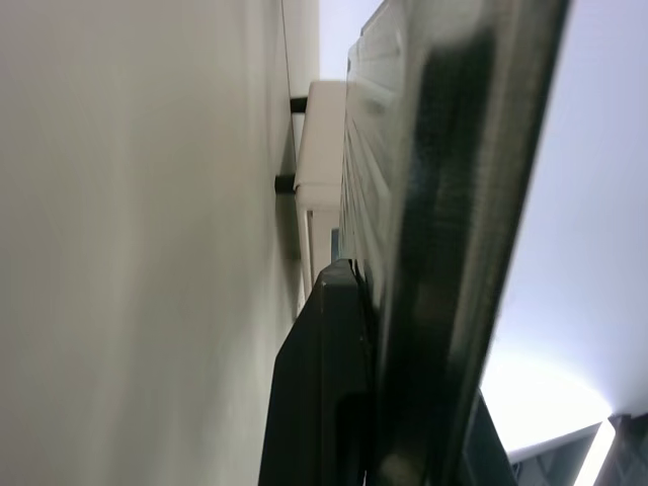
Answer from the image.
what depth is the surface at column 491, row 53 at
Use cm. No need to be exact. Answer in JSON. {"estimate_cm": 4}
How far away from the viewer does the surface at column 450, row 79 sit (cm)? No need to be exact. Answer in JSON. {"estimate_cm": 5}
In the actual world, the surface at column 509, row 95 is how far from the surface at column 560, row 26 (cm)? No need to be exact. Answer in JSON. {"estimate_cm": 1}
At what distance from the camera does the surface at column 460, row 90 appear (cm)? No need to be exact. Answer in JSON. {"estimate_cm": 5}
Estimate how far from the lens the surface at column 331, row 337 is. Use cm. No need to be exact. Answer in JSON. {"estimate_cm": 6}
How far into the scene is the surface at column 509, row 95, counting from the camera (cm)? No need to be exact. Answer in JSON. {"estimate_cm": 4}
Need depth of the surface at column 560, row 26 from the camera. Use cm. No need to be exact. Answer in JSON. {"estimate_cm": 4}
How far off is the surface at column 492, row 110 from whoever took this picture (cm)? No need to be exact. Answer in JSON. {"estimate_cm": 5}
